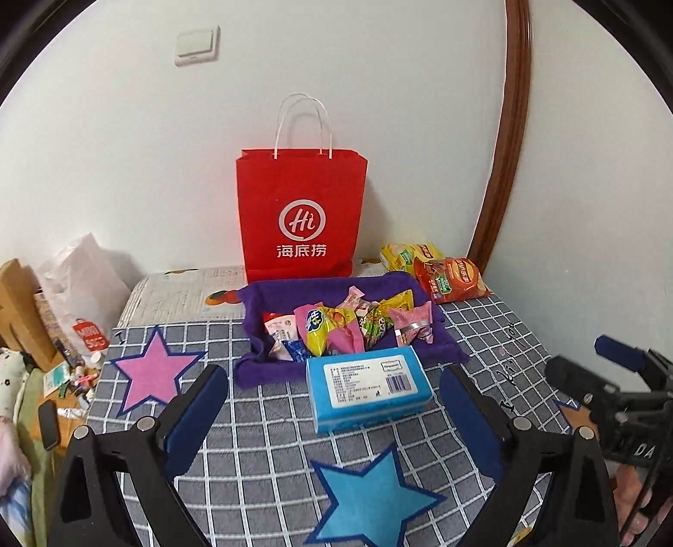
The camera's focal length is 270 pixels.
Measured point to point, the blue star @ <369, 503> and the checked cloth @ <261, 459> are one hundred forty-three millimetres apart.
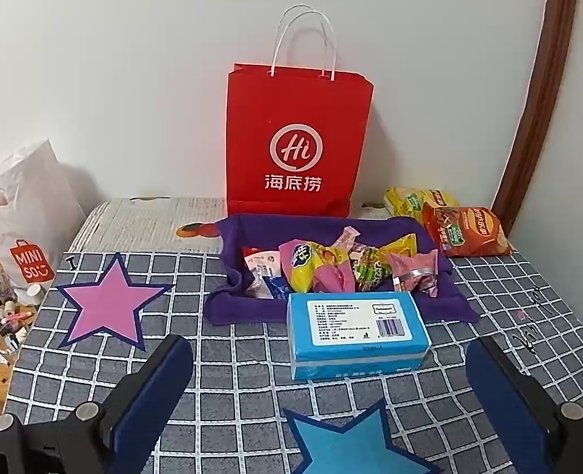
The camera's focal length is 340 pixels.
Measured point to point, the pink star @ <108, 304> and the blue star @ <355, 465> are three hundred seventy-nine millimetres apart.
